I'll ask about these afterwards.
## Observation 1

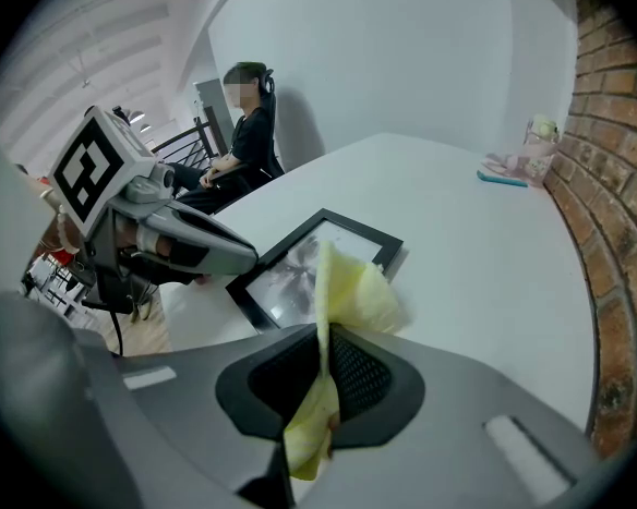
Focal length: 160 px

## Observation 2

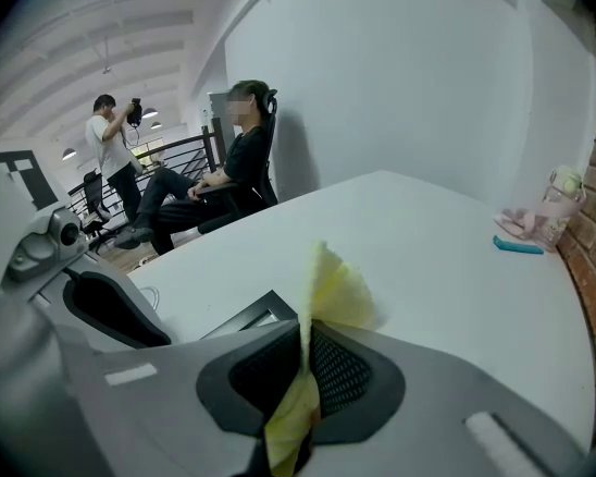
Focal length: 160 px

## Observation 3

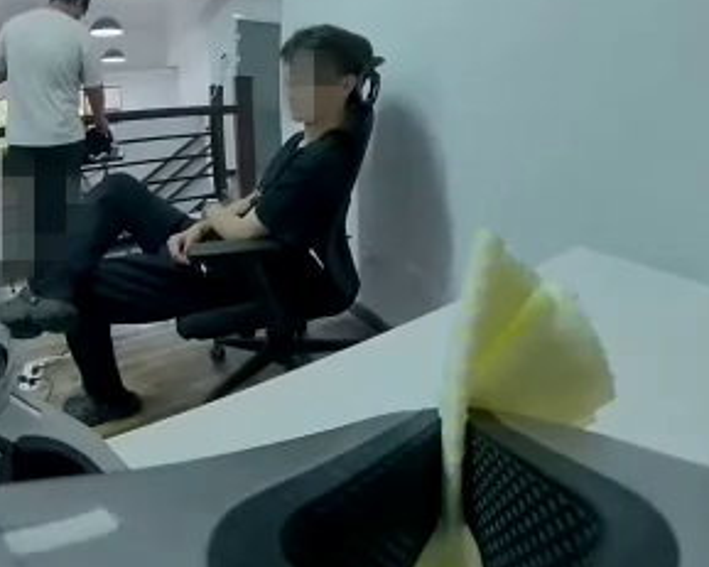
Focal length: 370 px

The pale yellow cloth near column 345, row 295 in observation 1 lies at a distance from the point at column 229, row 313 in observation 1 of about 12.0 centimetres.
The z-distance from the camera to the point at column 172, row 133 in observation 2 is 296.3 centimetres.
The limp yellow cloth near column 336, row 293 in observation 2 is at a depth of 10.6 centimetres.
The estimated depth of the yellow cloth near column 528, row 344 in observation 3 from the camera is 10.1 centimetres.
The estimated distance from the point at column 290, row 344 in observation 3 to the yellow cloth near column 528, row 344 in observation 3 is 121.5 centimetres.
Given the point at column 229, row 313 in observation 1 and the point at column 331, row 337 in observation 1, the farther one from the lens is the point at column 229, row 313 in observation 1.
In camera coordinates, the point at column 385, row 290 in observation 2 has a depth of 14.7 centimetres.
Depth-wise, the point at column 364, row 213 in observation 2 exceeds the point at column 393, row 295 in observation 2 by 13.2 centimetres.
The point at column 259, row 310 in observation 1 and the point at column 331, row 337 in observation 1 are 7.2 centimetres apart.
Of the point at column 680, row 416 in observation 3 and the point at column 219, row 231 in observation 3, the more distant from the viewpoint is the point at column 219, row 231 in observation 3.
